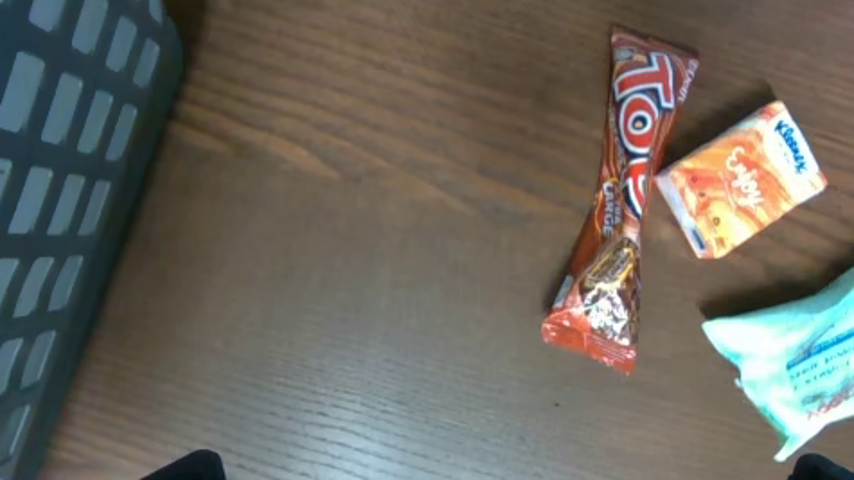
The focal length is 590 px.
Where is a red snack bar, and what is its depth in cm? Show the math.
Pixel: (592, 320)
Opposite edges: (586, 352), (660, 41)
Size in pixels = √((660 - 586)² + (352 - 41)²) = 320 px
Physical size ≈ 17.1 cm
Depth = focal length · physical size / size in pixels = 590 · 17.1 / 320 = 31.5 cm
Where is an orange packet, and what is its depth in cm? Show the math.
Pixel: (732, 187)
Opposite edges: (678, 222), (805, 142)
Size in pixels = √((805 - 678)² + (222 - 142)²) = 150 px
Physical size ≈ 7.6 cm
Depth = focal length · physical size / size in pixels = 590 · 7.6 / 150 = 29.9 cm
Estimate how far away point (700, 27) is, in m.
0.33
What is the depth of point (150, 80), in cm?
28.0
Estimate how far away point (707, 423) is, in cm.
32.9
